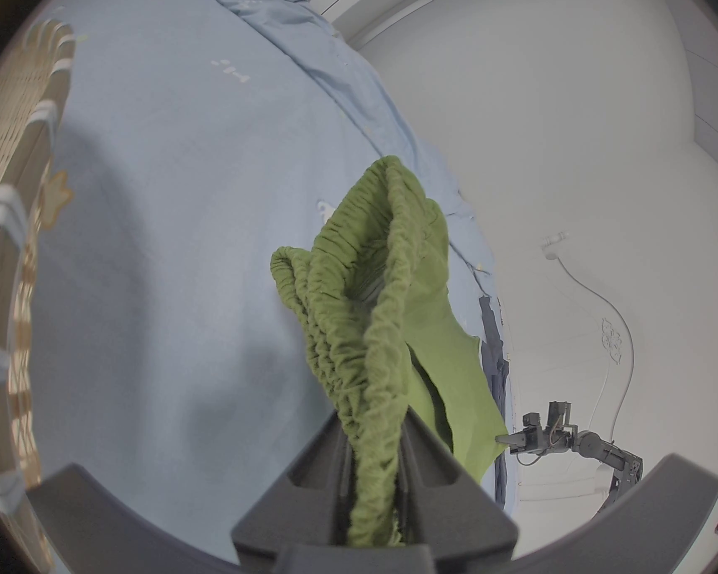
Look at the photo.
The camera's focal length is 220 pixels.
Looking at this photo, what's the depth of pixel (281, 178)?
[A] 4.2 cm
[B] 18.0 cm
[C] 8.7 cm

B

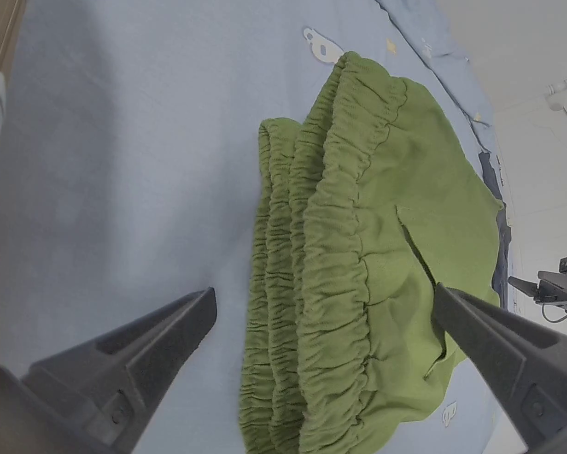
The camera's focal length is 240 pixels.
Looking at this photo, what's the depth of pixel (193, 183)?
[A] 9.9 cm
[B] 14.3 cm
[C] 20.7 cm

A

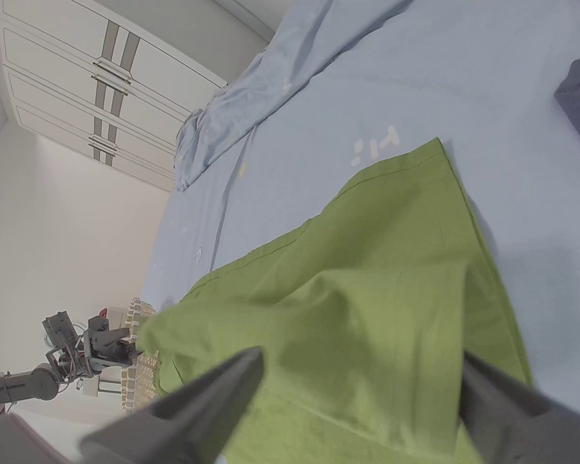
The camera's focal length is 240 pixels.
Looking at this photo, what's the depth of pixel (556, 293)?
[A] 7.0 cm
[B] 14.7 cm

A

